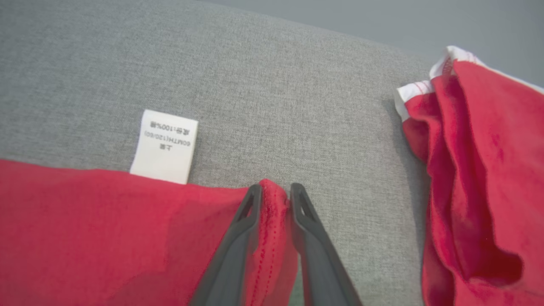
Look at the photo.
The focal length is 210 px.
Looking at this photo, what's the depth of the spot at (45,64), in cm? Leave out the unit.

11.7

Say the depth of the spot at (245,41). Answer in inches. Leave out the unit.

6.0

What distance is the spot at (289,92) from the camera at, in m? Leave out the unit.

0.140

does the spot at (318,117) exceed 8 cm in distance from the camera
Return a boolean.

True

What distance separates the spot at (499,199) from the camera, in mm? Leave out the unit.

94

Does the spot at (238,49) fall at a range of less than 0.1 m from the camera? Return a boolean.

False

